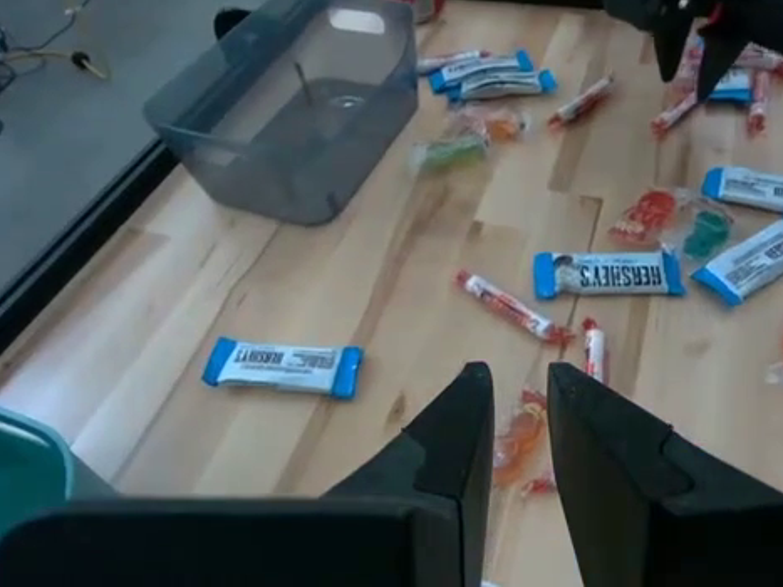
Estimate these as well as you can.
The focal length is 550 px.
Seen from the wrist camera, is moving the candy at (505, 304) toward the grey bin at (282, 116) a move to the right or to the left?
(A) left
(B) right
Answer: (A)
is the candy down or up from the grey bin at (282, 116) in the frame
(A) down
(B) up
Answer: (A)
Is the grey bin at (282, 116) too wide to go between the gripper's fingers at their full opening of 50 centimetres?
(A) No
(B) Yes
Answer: (A)
